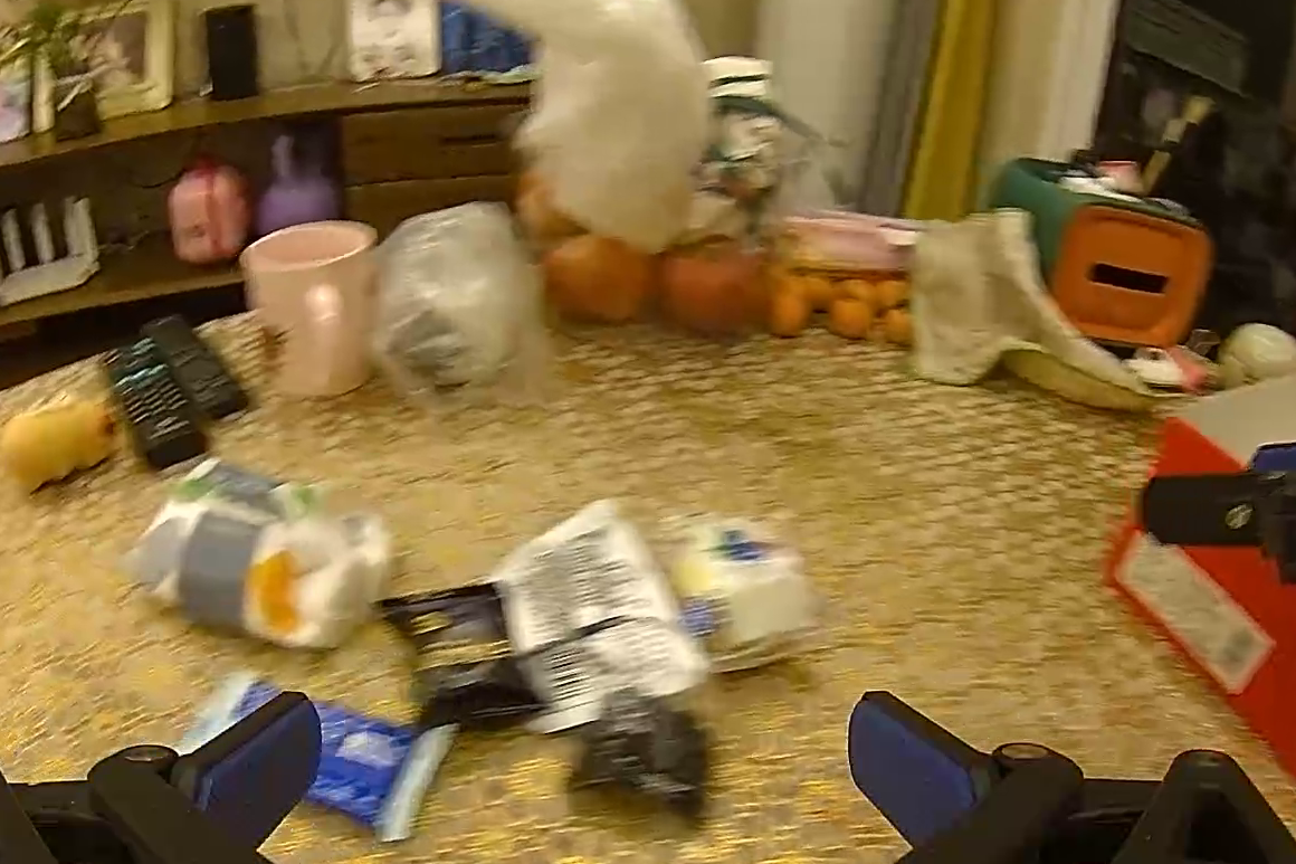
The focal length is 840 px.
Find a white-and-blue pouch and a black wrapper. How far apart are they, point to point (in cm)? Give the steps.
White-and-blue pouch: at (746, 578), depth ≈ 32.8 cm
Black wrapper: at (473, 651), depth ≈ 31.0 cm
Difference across the image ≈ 10.9 cm
Depth difference = 32.8 - 31.0 = 1.8 cm
Straight-line distance = √(difference across the image² + depth difference²) = √(10.9² + 1.8²) = 11.0 cm
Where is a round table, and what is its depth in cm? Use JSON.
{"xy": [875, 449], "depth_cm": 49.4}
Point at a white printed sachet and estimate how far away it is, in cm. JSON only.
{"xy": [596, 617], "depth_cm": 32.3}
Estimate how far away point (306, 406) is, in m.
0.51
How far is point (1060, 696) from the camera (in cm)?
33.1
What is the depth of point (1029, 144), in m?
1.46
